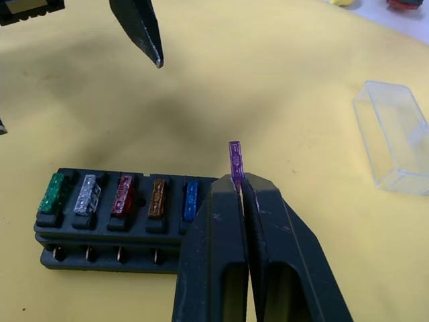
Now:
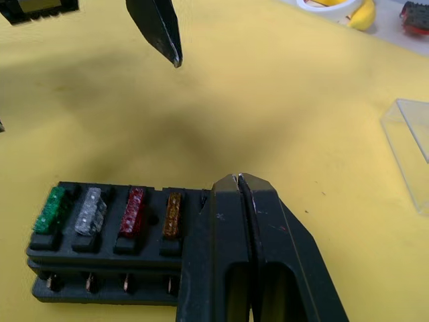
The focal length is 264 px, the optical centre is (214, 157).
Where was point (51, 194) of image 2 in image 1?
[52, 180]
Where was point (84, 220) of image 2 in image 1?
[82, 202]
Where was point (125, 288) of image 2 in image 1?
[118, 259]
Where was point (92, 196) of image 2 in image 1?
[88, 182]
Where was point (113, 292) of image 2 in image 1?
[108, 261]
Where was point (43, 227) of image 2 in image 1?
[47, 207]
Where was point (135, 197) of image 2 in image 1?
[124, 183]
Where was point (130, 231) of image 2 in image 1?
[120, 212]
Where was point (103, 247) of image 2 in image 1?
[98, 225]
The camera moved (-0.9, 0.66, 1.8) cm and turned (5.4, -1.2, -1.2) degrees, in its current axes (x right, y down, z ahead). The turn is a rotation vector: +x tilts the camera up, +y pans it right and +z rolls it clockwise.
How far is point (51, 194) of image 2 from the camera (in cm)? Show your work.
In image 1: (52, 180)
Lens distortion: small
With the camera's turn undone = (52, 180) rotated by (-5.4, 1.2, 1.2) degrees = (57, 202)
Disparity in y = 202 - 194 = 8 px, too small to triangulate
Depth ≈ 10.8 cm
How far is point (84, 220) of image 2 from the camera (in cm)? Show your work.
In image 1: (82, 202)
Lens distortion: small
With the camera's turn undone = (82, 202) rotated by (-5.4, 1.2, 1.2) degrees = (85, 225)
Disparity in y = 225 - 220 = 5 px, too small to triangulate
Depth ≈ 10.4 cm
